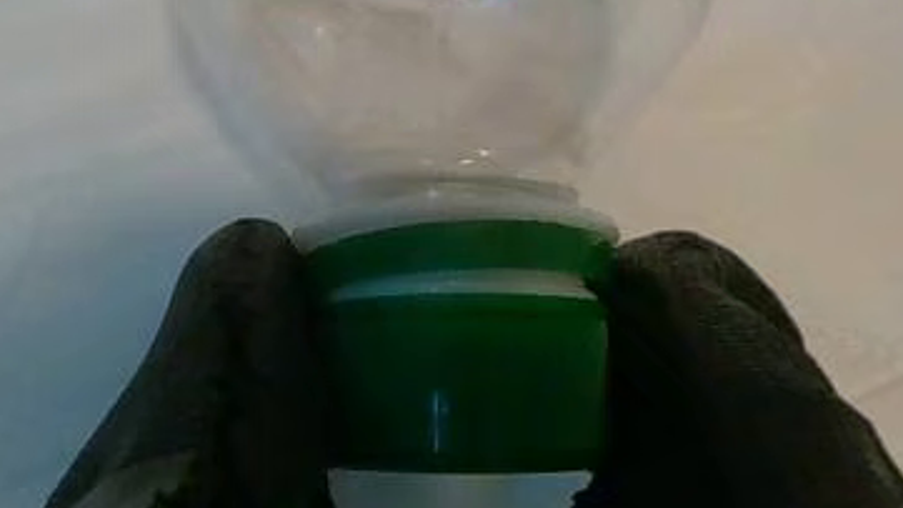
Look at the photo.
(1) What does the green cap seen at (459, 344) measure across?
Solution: Roughly 23 mm
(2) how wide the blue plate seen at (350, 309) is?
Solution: Blue plate not visible
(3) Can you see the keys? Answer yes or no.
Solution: No
